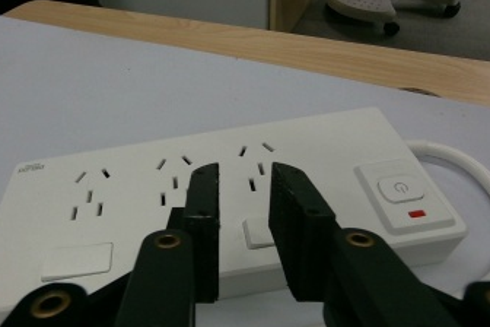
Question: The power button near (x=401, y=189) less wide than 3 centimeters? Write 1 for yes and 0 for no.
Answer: 1

